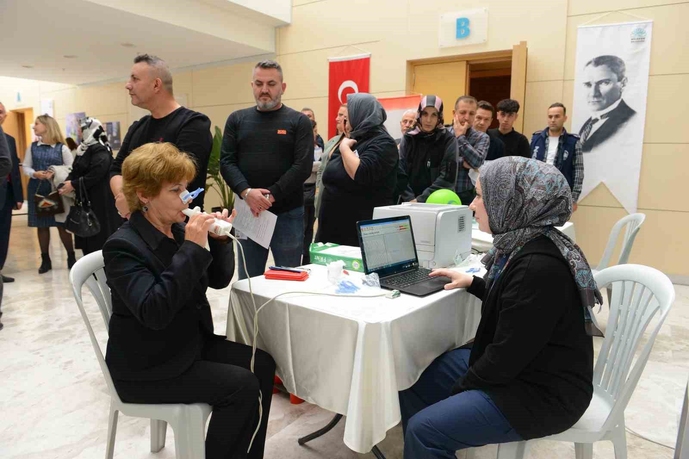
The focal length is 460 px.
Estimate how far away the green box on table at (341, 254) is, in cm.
209.6
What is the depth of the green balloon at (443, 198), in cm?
247.7
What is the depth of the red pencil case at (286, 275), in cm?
183.6
